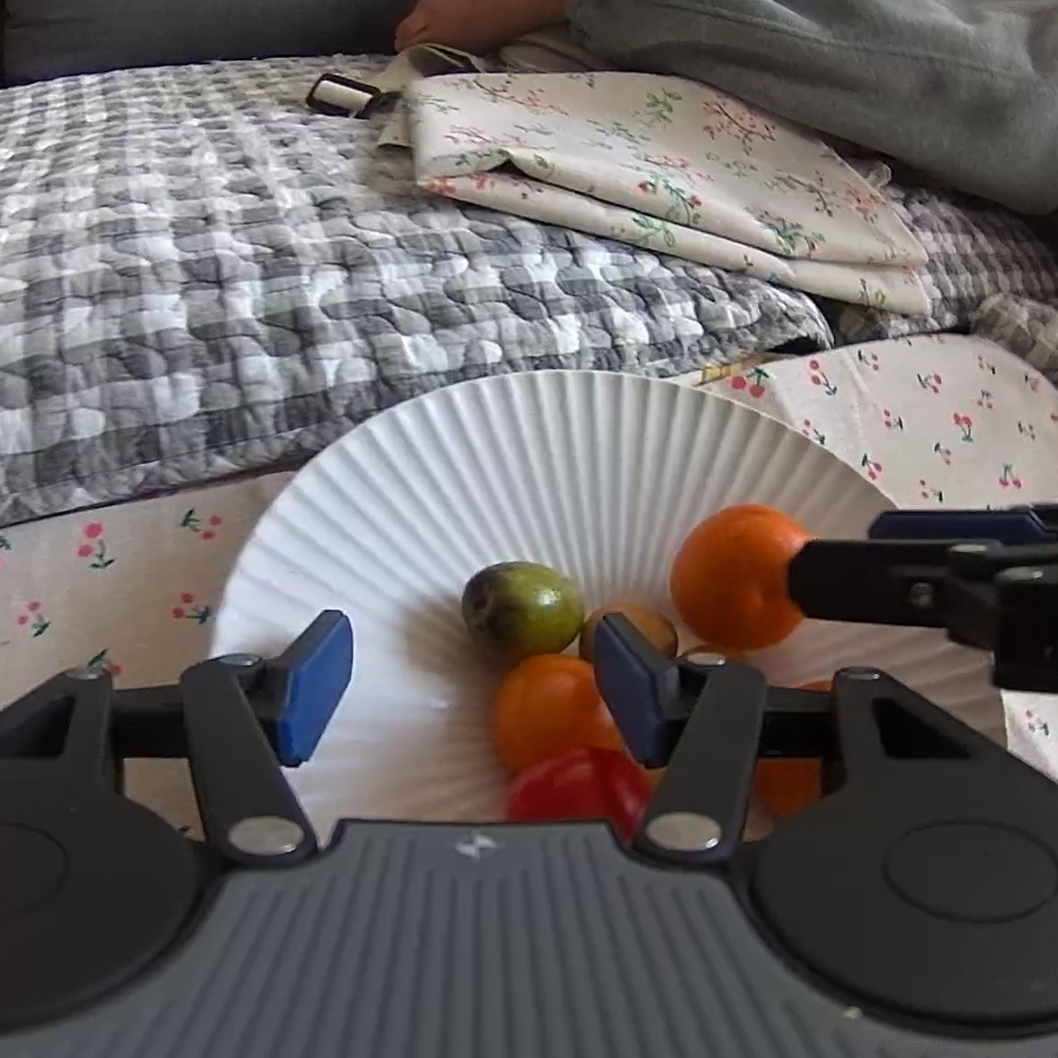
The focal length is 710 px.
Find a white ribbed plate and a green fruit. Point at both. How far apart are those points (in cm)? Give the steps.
White ribbed plate: pixel (586, 475), depth ≈ 22.8 cm
Green fruit: pixel (518, 608), depth ≈ 17.9 cm
Gap across the image ≈ 4.2 cm
Depth gap = 22.8 - 17.9 = 4.9 cm
Total distance = √(gap across the image² + depth gap²) = √(4.2² + 4.9²) = 6.5 cm
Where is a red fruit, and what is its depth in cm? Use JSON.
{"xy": [586, 784], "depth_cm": 13.0}
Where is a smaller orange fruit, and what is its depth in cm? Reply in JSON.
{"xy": [729, 586], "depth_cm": 17.7}
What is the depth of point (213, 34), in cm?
54.7
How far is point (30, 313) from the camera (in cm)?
22.3
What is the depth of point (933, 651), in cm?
17.7
